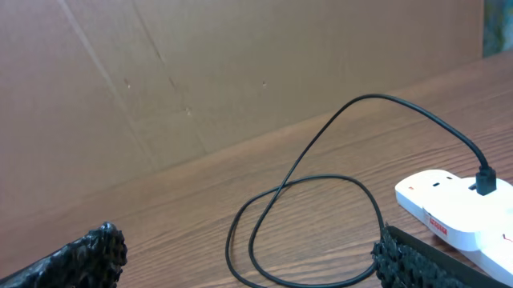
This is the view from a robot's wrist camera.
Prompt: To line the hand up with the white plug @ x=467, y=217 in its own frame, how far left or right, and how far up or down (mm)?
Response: 180 mm right, 76 mm down

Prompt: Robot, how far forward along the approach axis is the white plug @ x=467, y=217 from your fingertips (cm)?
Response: About 10.2 cm

